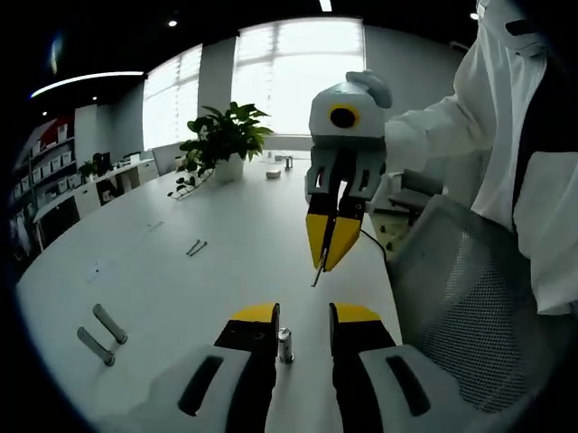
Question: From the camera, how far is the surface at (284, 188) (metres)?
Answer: 0.72m.

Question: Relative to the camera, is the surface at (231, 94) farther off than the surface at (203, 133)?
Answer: Yes.

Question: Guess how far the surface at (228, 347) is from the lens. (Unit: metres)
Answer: 0.06m.

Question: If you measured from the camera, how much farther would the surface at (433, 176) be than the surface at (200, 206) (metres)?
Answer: 1.13m.

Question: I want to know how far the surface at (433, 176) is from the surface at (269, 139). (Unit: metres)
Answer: 2.02m.

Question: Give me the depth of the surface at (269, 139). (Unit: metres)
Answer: 2.29m.

